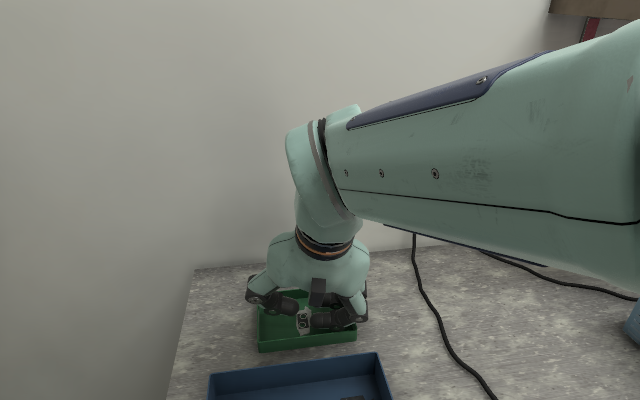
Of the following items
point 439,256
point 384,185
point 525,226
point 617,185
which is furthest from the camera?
point 439,256

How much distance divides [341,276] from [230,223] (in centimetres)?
26.9

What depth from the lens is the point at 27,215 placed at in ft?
1.791

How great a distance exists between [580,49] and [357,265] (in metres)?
0.314

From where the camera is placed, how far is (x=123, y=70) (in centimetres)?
47.3

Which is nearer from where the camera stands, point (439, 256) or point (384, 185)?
point (384, 185)

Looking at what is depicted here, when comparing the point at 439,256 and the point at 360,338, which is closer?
the point at 360,338

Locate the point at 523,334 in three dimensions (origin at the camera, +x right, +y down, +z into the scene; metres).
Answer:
(0.273, 0.180, 0.506)

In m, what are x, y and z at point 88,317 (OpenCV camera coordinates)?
(-0.399, 0.202, 0.650)

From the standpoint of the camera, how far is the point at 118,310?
0.652 m

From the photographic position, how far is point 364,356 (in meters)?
0.437

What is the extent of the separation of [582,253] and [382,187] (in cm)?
9.4

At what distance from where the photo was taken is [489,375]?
1.487ft

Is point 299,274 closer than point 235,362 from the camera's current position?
Yes

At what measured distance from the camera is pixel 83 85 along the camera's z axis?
474 millimetres

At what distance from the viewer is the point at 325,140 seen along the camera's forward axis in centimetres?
27.7

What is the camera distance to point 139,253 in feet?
1.980

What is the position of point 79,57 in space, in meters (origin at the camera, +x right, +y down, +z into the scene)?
(-0.292, -0.173, 0.459)

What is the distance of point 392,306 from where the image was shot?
0.553 m

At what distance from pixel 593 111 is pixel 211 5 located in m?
0.465

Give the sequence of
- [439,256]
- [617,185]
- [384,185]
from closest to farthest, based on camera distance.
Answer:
[617,185] → [384,185] → [439,256]

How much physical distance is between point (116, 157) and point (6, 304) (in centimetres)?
33.4

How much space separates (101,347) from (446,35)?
2.532 feet
